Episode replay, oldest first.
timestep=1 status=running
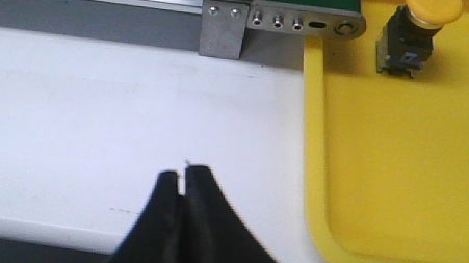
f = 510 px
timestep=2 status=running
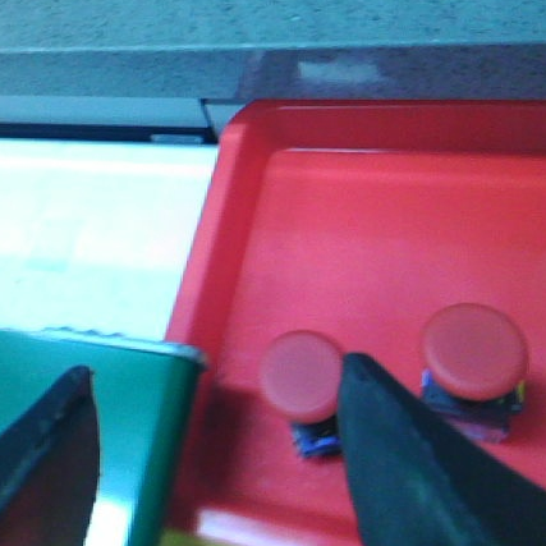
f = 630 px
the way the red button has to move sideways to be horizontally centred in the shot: left.
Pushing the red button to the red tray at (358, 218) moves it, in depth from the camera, farther
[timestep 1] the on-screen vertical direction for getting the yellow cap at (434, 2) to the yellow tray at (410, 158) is down
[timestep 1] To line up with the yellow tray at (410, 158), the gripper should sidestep right.
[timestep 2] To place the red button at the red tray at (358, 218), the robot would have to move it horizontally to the left in the image.
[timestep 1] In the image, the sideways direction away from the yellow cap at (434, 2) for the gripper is left.
